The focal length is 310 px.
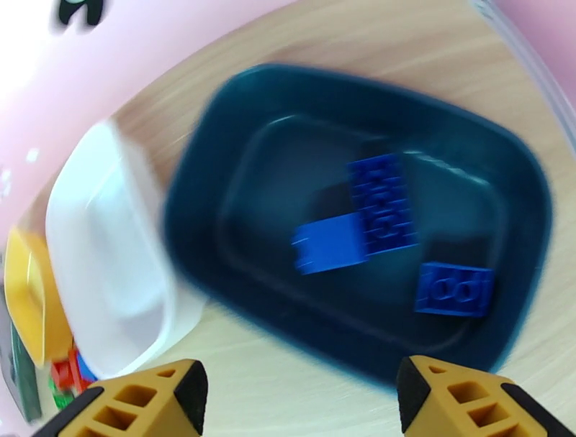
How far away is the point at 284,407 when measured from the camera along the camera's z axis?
21.9 centimetres

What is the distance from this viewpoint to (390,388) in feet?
0.45

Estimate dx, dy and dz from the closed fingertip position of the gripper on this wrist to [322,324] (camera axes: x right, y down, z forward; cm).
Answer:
(1.6, 1.9, 11.4)

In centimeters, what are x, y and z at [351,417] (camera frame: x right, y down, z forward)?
(4.3, 15.1, 20.2)

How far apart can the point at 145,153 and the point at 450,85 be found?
1.043 feet

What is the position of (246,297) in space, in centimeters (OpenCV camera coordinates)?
(-3.3, 4.7, 19.5)

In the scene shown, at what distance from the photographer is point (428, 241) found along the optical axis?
0.20 m

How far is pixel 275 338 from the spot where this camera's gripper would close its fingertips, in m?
0.07

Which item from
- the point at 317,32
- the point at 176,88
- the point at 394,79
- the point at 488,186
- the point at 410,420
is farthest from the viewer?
the point at 176,88

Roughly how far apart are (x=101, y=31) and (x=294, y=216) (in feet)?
0.97

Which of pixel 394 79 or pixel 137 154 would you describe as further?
pixel 137 154

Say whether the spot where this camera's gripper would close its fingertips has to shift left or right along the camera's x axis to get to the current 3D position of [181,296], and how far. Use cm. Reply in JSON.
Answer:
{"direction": "left", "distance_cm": 8.6}

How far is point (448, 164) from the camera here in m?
0.20

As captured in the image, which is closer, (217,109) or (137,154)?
(217,109)

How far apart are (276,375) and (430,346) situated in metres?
0.12

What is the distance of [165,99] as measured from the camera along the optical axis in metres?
0.31

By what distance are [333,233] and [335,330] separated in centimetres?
6.8

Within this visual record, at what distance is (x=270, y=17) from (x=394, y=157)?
0.750 ft

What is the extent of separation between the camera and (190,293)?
0.711 ft

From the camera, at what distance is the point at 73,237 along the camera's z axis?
29.4 cm

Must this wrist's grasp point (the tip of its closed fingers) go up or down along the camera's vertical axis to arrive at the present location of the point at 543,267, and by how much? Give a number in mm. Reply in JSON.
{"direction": "up", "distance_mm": 27}

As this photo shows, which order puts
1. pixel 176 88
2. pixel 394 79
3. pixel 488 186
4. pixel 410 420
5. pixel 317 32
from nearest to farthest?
pixel 410 420 → pixel 488 186 → pixel 394 79 → pixel 317 32 → pixel 176 88

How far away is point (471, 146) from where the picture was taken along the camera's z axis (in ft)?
0.55

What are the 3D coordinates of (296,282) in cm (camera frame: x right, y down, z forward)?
(-0.1, 4.2, 22.7)

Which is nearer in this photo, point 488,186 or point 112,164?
point 488,186

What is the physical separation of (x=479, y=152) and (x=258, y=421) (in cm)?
27.5

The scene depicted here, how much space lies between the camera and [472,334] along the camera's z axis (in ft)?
0.57
